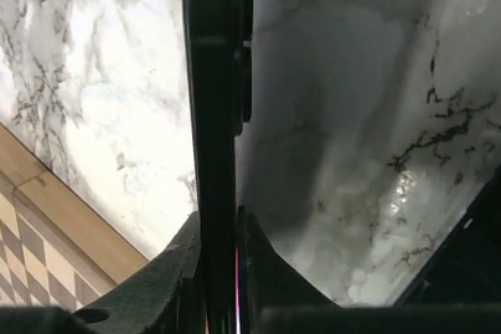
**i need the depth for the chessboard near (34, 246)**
~31.2 centimetres

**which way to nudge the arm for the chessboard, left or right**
Left

